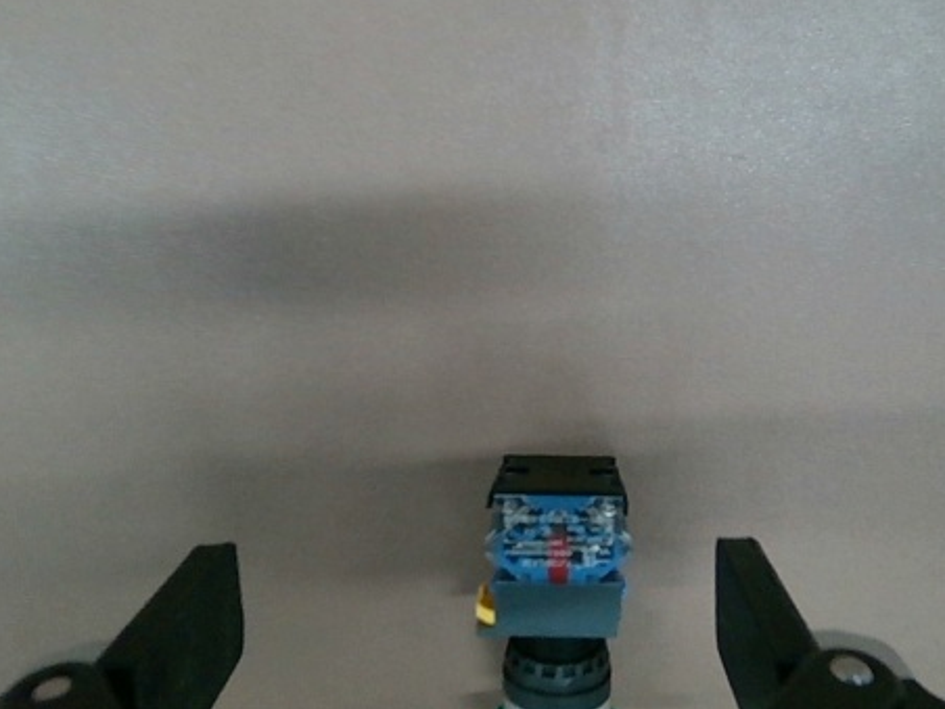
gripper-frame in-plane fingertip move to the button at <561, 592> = 0.018 meters to the right; 0.024 meters down.
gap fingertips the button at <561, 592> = 0.041 meters.
